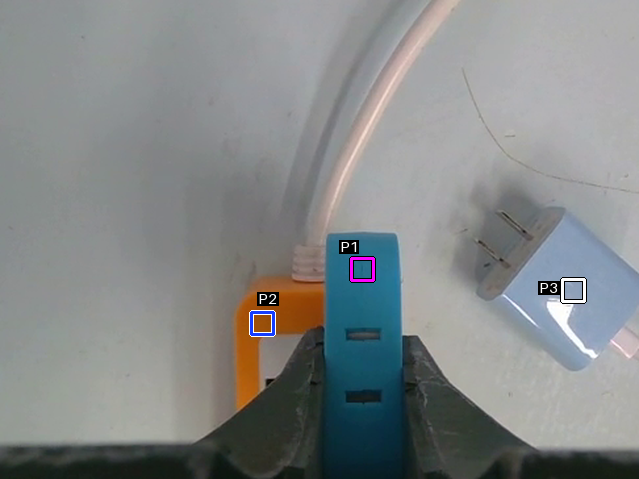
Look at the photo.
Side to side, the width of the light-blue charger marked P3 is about 38 mm.
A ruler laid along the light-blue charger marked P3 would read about 61 mm.
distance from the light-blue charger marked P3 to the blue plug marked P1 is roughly 99 mm
